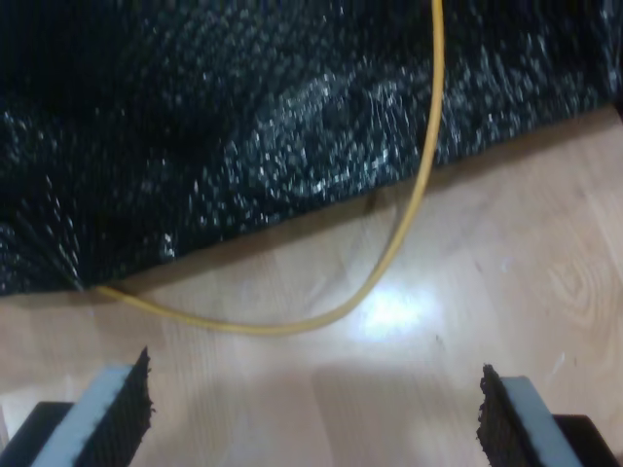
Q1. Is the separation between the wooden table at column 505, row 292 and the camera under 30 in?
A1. Yes.

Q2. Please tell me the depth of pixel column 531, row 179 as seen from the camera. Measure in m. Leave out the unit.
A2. 0.335

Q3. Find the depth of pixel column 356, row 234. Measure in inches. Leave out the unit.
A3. 13.2

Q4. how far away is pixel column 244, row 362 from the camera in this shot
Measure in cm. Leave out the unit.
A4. 32.6

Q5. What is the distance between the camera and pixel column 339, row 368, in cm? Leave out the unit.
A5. 32.4

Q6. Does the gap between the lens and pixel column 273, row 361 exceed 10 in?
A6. Yes.

